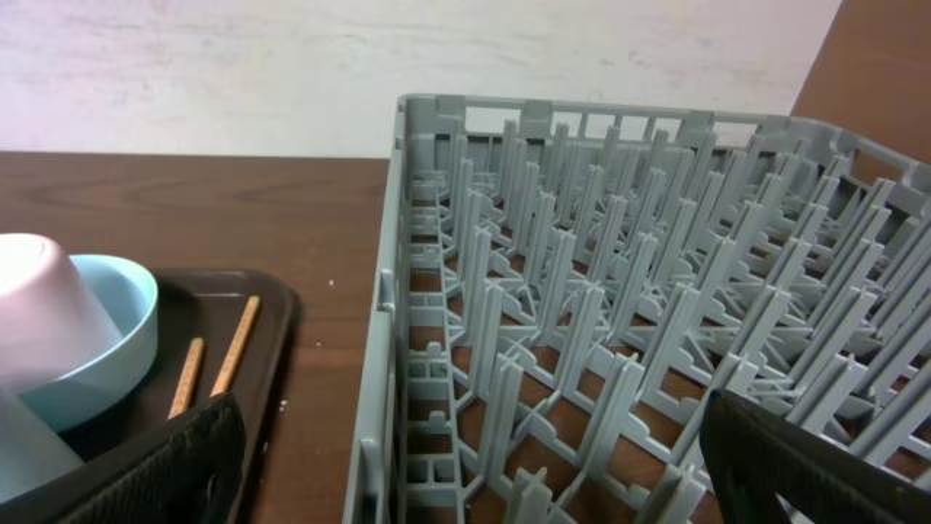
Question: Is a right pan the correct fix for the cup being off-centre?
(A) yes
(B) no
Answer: (B) no

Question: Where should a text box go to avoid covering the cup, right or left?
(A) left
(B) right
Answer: (B) right

